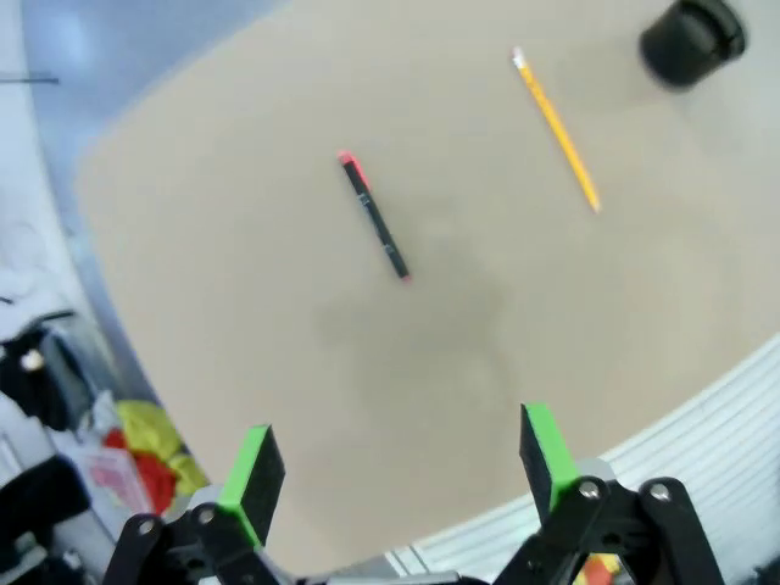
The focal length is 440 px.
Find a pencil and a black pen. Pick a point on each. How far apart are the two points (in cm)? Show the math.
Pencil: pixel (518, 60), depth ~ 38.3 cm
Black pen: pixel (347, 159), depth ~ 40.5 cm
Gap in the image plane ~ 19.8 cm
Depth gap = 40.5 - 38.3 = 2.2 cm
Straight-line distance = sqrt(gap in the image plane**2 + depth gap**2) = sqrt(19.8**2 + 2.2**2) = 19.9 cm
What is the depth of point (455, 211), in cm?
40.9
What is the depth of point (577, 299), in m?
0.41
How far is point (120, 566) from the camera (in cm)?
7.4
